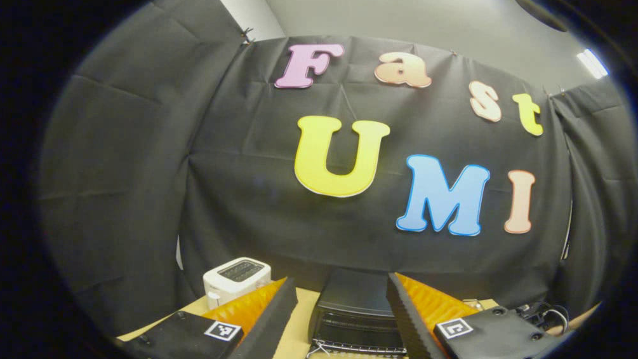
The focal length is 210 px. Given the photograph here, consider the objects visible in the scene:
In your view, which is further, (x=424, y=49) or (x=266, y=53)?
(x=266, y=53)

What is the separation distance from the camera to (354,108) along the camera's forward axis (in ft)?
2.58

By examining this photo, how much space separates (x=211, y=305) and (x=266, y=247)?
379mm

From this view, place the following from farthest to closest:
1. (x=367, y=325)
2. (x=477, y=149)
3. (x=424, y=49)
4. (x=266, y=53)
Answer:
(x=266, y=53) > (x=424, y=49) > (x=477, y=149) > (x=367, y=325)

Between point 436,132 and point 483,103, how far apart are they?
0.36 meters

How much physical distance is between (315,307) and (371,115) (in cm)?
76.9

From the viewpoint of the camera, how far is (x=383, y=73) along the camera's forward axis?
77.8cm

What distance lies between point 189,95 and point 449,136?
44.92 inches

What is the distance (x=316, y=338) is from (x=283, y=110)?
948mm

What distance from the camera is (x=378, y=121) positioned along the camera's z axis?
2.473 feet

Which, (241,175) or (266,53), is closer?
(241,175)

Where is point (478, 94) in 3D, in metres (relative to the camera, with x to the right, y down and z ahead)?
(0.740, -0.478, 0.663)

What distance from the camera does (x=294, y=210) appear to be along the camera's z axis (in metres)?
0.76

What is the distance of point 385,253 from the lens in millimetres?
674

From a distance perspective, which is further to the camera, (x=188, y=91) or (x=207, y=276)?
(x=188, y=91)

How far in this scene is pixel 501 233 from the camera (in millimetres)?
565

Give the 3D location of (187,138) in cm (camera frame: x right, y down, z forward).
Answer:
(-59.4, -21.5, 75.9)

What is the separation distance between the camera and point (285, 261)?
0.75 metres

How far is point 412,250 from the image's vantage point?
653 mm

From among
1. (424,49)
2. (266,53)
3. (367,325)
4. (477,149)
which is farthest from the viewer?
(266,53)

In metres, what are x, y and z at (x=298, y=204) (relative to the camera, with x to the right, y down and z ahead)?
(-0.080, 0.108, 0.758)

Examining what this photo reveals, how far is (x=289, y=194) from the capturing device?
2.521ft

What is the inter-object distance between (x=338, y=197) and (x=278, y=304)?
0.64 m
